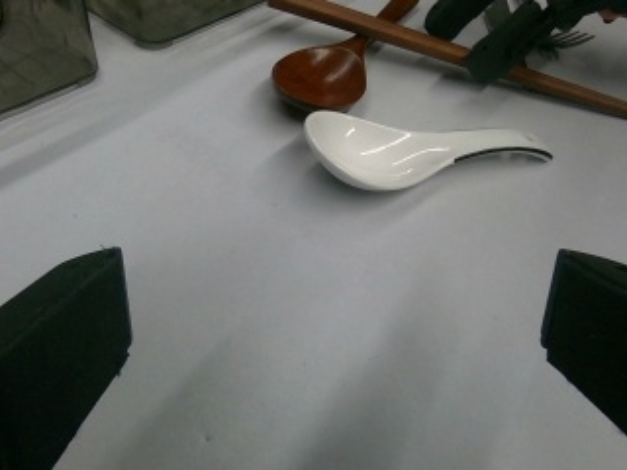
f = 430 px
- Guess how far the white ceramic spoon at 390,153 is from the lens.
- 177 millimeters
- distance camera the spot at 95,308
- 69 millimeters
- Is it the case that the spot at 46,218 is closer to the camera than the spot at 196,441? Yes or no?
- No
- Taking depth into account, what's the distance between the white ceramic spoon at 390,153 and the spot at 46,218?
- 131 millimeters
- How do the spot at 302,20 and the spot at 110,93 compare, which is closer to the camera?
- The spot at 110,93
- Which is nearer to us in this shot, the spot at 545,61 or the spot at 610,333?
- The spot at 610,333
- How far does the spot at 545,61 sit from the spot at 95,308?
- 316 millimeters
